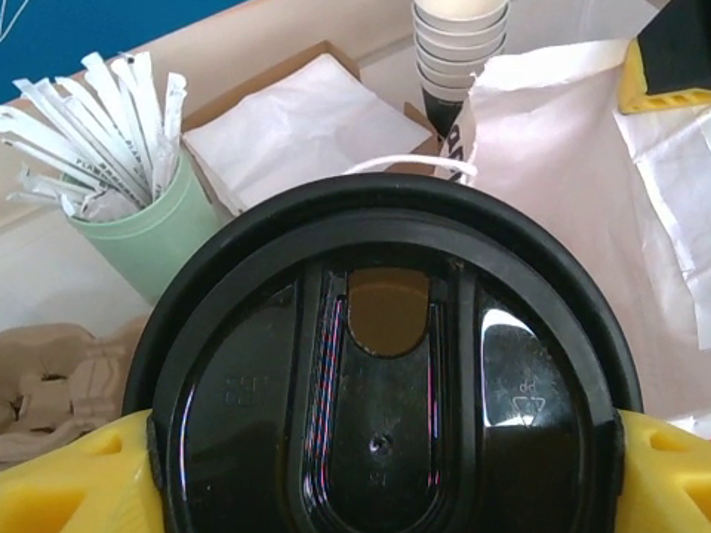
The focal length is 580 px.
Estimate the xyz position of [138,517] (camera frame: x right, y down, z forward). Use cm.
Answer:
(-2.9, 3.3, 8.0)

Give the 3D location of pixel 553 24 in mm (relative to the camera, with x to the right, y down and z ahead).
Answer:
(261, -320, 739)

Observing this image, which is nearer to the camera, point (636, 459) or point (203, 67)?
point (636, 459)

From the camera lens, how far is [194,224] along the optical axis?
513 millimetres

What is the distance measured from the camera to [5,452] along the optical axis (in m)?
0.43

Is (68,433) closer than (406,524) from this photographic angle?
No

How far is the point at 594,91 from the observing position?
0.32m

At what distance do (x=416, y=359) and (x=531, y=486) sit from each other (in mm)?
25

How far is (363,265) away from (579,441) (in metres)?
0.04

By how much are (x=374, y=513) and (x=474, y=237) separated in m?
0.04

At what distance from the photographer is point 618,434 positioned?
0.09 m

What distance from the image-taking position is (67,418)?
47.8cm

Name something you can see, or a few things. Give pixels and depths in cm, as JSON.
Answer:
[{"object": "paper-wrapped straws", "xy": [97, 138], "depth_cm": 48.6}, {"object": "takeout coffee", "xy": [381, 441], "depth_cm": 9.0}]

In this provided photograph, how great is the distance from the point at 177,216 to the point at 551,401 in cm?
44.1

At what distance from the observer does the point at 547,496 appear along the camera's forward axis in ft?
0.28

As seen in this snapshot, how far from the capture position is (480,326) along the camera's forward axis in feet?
0.30

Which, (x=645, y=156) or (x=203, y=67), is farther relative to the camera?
(x=203, y=67)

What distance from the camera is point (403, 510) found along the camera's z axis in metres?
0.09
